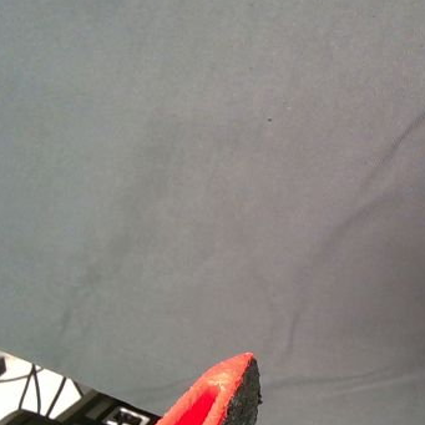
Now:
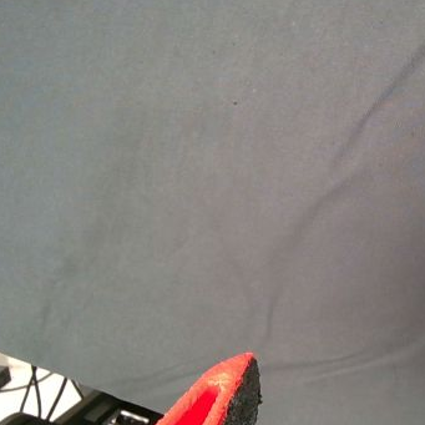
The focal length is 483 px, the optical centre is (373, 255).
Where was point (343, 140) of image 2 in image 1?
[376, 160]
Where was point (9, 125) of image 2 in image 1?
[40, 132]
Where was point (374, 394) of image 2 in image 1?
[392, 411]
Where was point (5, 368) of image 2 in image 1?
[1, 358]
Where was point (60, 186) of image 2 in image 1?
[88, 195]
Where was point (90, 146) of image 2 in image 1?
[120, 156]
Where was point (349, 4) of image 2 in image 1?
[390, 26]
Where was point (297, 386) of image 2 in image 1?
[315, 402]
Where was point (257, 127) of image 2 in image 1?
[290, 145]
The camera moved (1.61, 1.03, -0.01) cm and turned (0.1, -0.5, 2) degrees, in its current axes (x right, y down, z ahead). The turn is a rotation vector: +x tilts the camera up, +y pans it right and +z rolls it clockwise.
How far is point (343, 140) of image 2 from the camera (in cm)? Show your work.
In image 1: (376, 160)
Lens distortion: small
Without the rotation = (376, 160) rotated by (-0.1, 0.5, -2) degrees = (377, 161)
Shift in x = 377 − 343 = 34 px
Pixels from centre = 377 − 373 = 4 px
Depth = (focal length × move right − pixels from centre × move ahead) / shift = (483 × 1.61 − 4 × (-0.01)) / 34 = (777.63 − (-0.04)) / 34 = 777.67 / 34 = 22.9 cm
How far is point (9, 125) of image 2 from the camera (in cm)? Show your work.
In image 1: (40, 132)
Lens distortion: too large to triangulate
Depth by eye ≈ 23.3 cm
